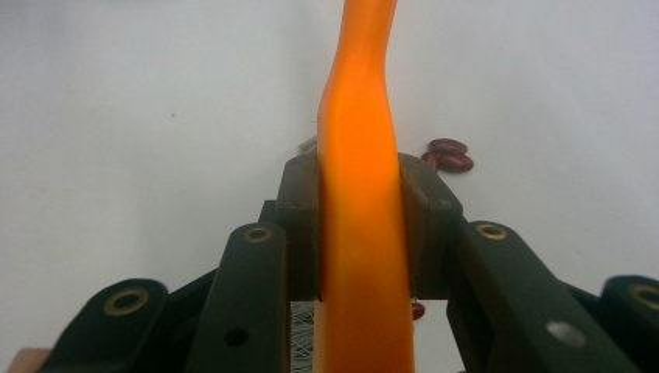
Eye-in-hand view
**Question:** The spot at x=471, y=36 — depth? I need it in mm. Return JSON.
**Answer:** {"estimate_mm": 192}

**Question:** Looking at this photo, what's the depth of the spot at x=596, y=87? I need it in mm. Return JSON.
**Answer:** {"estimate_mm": 178}

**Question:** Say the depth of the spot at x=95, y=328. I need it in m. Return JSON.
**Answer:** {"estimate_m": 0.053}

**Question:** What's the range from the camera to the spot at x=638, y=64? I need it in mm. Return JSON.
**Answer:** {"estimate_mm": 183}

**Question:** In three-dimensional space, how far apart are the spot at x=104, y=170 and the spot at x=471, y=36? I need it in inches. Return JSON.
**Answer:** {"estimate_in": 8.3}

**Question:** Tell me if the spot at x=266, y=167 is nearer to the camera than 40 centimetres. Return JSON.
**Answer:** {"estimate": true}

